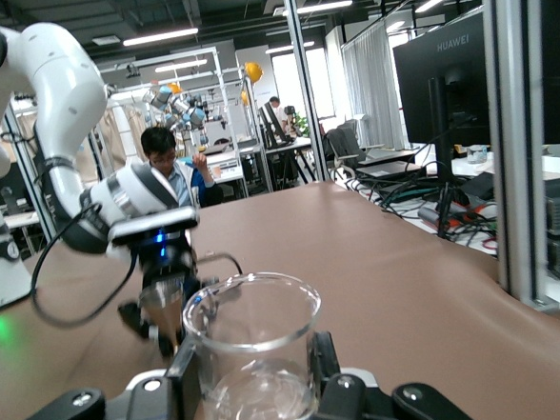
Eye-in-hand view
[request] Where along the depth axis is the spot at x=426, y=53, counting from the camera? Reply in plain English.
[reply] The spot at x=426, y=53 has a depth from the camera of 102.3 centimetres.
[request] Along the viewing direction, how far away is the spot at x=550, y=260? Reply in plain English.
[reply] By my estimate, the spot at x=550, y=260 is 55.1 centimetres from the camera.
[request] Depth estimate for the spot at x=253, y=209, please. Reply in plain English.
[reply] The spot at x=253, y=209 has a depth from the camera of 135.2 centimetres.
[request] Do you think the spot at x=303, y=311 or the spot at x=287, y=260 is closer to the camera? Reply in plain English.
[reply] For the spot at x=303, y=311 versus the spot at x=287, y=260, closer to the camera is the spot at x=303, y=311.
